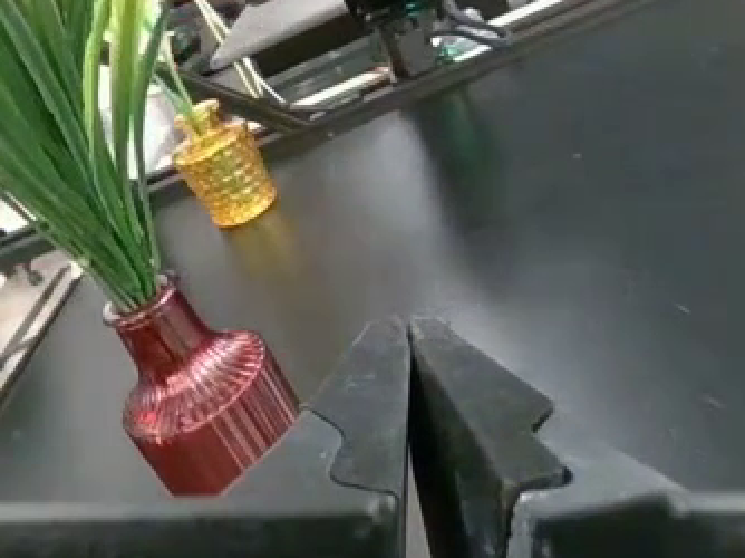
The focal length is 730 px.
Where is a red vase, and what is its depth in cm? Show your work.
Location: (213, 405)
Endpoints: (124, 423), (262, 340)
Apparent span = √((262 − 124)² + (423 − 340)²) = 161 px
True span ≈ 4.5 cm
Distance from the camera = focal length × true span / apparent span = 730 × 4.5 / 161 = 20.4 cm
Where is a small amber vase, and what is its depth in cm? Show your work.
Location: (217, 157)
Endpoints: (190, 184), (253, 142)
Apparent span = √((253 − 190)² + (184 − 142)²) = 76 px
True span ≈ 6.7 cm
Distance from the camera = focal length × true span / apparent span = 730 × 6.7 / 76 = 64.4 cm
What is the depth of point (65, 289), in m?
0.68
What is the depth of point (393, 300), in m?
0.43
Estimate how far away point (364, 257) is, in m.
0.49
